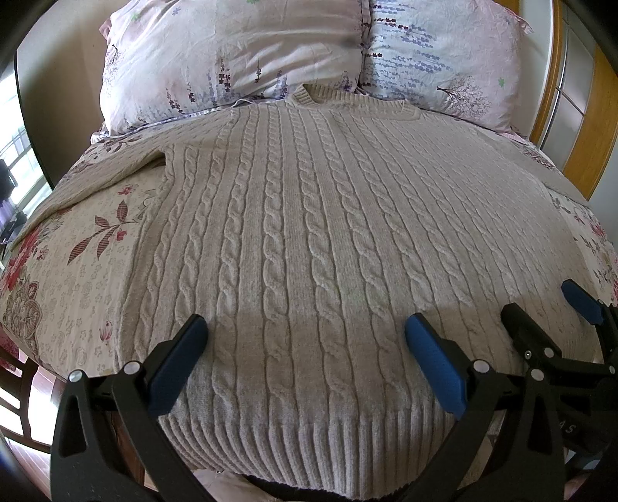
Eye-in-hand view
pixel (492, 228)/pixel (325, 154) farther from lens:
pixel (325, 154)
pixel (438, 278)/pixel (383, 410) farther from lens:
pixel (438, 278)
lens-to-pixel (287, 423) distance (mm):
83
